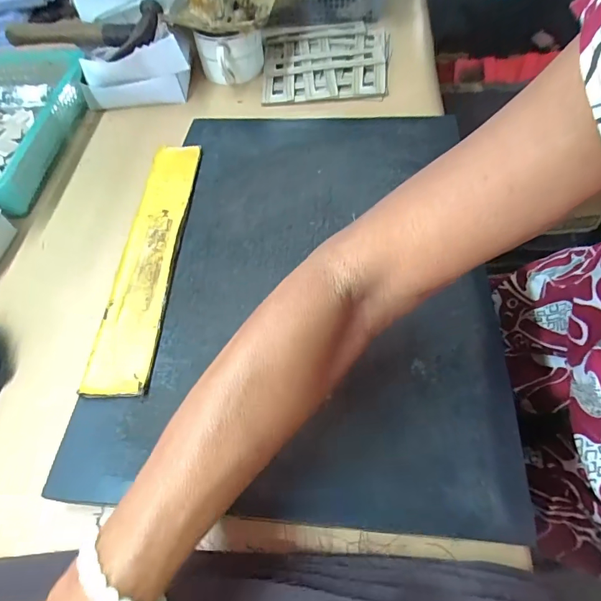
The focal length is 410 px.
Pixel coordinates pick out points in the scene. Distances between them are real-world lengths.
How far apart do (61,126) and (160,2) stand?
213 millimetres

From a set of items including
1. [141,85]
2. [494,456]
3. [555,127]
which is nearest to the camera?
[555,127]

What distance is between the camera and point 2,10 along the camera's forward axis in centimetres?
61.0

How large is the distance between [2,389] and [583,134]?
41.2cm

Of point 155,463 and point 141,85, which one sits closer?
point 155,463

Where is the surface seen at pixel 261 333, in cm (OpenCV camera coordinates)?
(-1.9, 1.6, 20.0)

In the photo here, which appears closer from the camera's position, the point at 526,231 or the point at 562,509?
the point at 526,231

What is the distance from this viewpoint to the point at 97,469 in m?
0.27

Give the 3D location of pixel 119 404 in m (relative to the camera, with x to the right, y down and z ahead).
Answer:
(-0.126, 0.073, 0.291)

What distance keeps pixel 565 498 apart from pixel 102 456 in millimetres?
385

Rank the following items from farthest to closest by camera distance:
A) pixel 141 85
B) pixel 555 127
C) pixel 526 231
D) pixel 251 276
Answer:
1. pixel 141 85
2. pixel 251 276
3. pixel 526 231
4. pixel 555 127

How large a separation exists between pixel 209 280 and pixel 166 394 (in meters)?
0.10

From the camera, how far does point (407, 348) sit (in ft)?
1.00

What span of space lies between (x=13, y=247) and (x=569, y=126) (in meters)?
0.47

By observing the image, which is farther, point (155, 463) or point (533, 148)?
point (155, 463)

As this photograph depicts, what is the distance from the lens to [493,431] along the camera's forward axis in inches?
10.24

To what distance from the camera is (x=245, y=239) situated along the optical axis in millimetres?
366

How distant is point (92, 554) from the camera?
179 millimetres

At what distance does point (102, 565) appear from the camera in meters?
0.17

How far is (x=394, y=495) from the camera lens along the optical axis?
247mm

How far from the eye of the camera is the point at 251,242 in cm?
36.3

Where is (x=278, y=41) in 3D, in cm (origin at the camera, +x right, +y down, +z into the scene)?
(-3.2, -37.4, 59.5)

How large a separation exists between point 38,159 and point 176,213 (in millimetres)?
182
